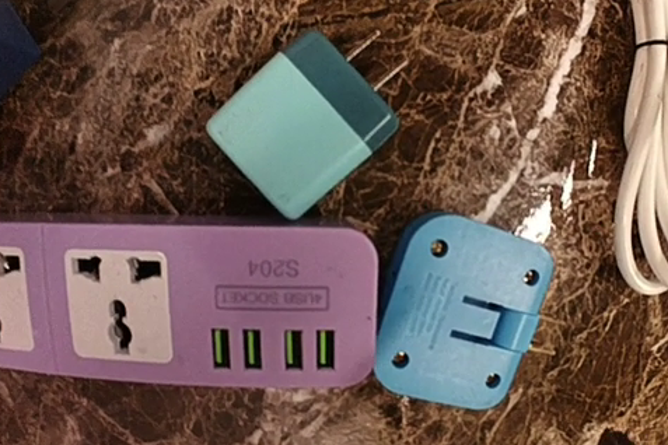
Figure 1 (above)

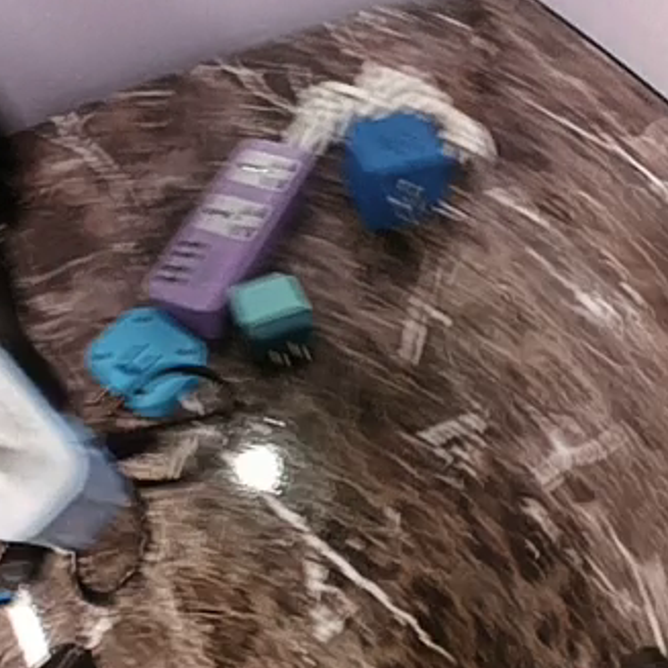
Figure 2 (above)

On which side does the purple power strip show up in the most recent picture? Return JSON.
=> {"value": "left"}
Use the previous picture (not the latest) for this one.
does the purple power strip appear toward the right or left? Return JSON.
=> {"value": "left"}
